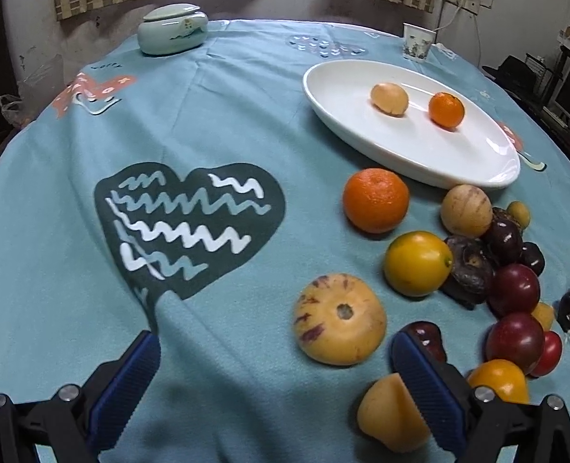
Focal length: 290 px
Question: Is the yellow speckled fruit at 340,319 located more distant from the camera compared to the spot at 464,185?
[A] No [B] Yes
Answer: A

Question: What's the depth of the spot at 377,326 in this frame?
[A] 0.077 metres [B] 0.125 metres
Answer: B

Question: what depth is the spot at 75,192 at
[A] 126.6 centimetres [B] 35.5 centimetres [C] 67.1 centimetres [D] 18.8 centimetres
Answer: D

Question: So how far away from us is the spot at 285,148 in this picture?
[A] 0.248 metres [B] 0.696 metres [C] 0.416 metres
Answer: A

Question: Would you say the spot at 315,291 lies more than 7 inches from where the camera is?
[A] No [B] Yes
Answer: A

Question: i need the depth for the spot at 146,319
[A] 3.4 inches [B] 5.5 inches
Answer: B

